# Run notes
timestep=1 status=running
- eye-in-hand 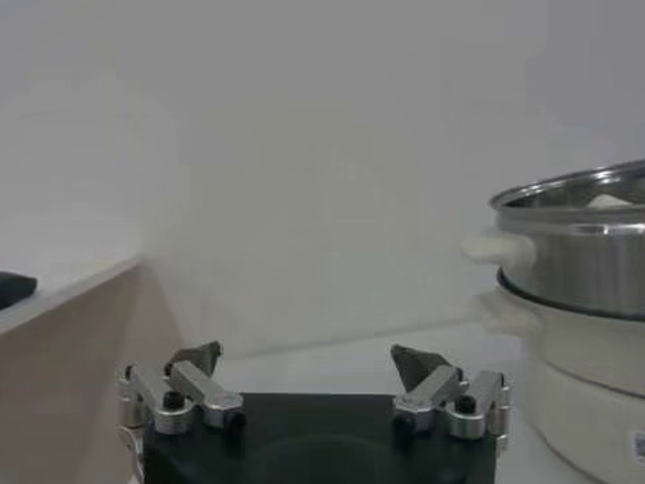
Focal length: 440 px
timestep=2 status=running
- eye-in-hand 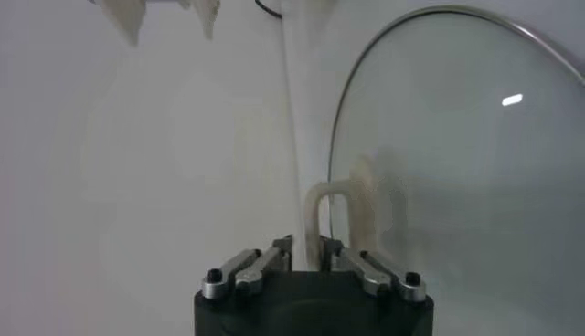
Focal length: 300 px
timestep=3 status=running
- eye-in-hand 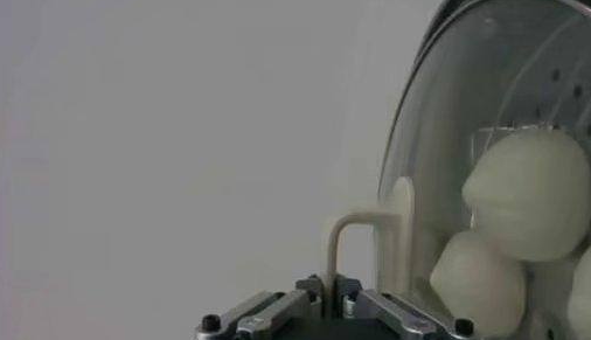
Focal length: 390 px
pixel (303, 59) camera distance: 49.3 cm.
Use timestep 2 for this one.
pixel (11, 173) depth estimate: 44.4 cm.
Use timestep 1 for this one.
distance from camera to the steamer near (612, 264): 30.2 cm.
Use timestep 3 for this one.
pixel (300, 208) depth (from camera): 48.9 cm.
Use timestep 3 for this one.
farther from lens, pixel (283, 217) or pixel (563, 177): Pixel (283, 217).
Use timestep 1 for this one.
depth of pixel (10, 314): 43.0 cm.
